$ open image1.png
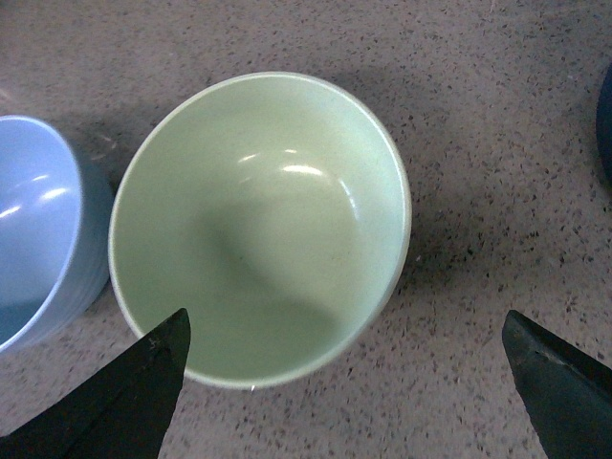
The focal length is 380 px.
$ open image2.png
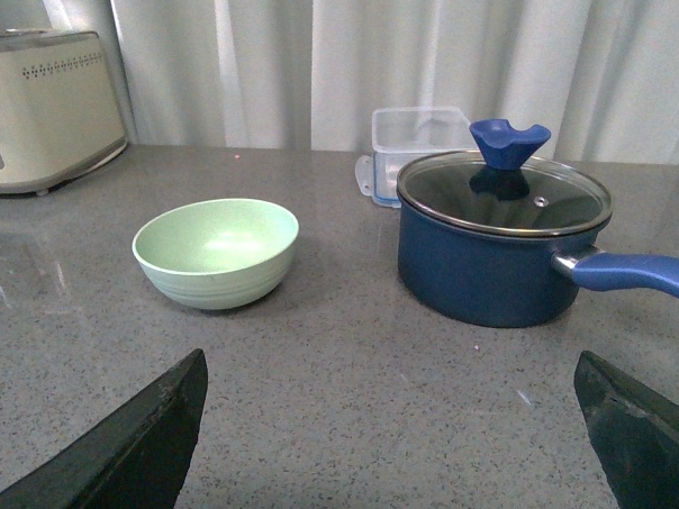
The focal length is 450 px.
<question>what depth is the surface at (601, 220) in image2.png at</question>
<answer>311 mm.</answer>
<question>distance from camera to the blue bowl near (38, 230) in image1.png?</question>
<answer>253 mm.</answer>
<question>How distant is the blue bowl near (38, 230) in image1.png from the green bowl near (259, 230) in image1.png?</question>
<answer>159 mm.</answer>
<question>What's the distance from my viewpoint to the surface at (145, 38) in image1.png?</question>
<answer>268 mm.</answer>
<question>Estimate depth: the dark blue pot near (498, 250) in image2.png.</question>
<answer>308 mm.</answer>
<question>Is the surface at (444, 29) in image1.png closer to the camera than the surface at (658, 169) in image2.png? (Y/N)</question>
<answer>Y.</answer>
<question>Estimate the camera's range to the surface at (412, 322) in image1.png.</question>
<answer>181 mm.</answer>
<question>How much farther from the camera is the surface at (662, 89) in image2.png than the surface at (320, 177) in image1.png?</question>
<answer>443 mm.</answer>
